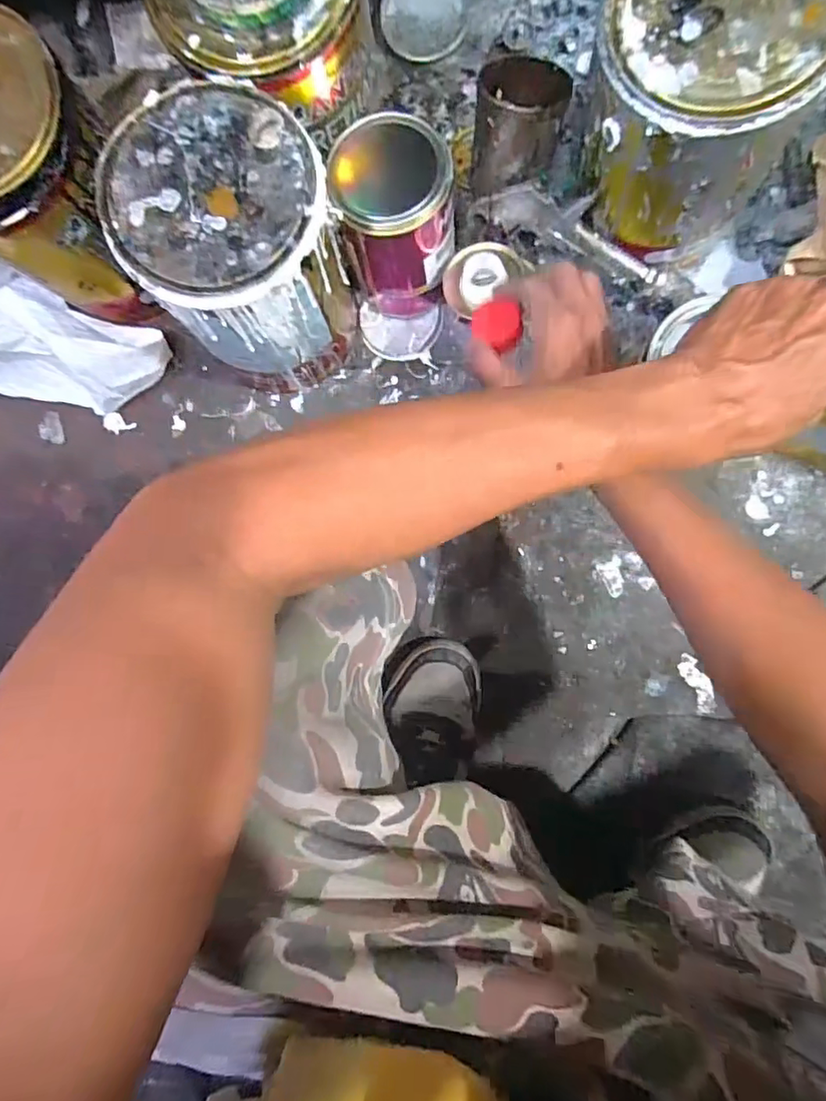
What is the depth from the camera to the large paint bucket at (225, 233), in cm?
49.1
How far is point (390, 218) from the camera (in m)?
0.463
